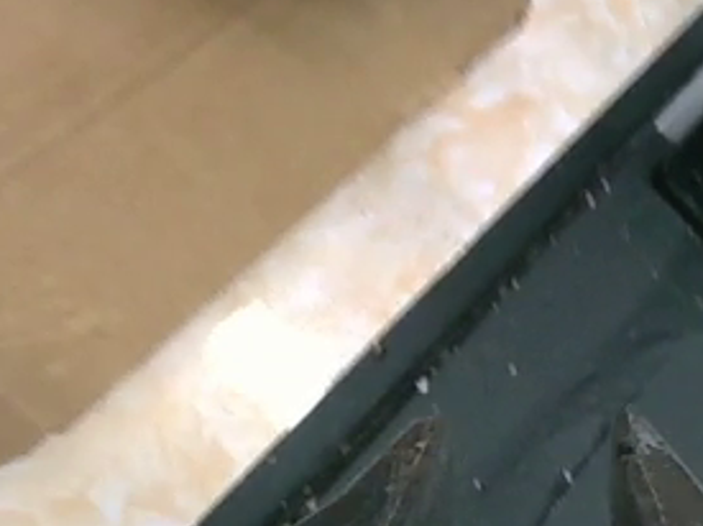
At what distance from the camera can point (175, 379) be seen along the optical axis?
306 mm

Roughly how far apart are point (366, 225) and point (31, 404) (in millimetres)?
136

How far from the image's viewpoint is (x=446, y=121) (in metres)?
0.363

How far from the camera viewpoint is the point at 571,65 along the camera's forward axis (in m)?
0.390

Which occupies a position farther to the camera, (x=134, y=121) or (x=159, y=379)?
(x=159, y=379)

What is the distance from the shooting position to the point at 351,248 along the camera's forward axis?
336 mm

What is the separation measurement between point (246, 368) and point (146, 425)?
34 mm

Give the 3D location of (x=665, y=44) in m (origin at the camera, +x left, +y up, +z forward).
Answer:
(-0.133, 0.093, 0.411)

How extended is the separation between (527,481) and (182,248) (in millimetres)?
145

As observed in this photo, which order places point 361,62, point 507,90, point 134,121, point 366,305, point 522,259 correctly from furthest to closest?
1. point 507,90
2. point 522,259
3. point 366,305
4. point 361,62
5. point 134,121

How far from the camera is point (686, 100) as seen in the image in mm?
404

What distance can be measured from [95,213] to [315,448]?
4.11 inches

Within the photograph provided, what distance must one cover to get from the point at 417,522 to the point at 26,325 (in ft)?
0.529

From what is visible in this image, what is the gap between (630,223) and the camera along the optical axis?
0.373 metres

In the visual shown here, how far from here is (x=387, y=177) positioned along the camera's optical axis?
1.146ft

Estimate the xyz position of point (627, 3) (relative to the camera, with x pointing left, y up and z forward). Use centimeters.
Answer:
(-11.6, 10.9, 41.1)

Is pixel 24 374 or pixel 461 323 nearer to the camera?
pixel 24 374

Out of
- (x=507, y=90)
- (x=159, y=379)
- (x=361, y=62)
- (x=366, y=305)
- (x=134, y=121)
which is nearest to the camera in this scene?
(x=134, y=121)

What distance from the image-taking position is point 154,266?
246mm

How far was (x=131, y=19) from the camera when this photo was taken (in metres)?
0.272

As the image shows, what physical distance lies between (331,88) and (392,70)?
1.9 centimetres

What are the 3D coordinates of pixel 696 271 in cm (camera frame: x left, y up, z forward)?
(-13.4, -0.3, 37.3)
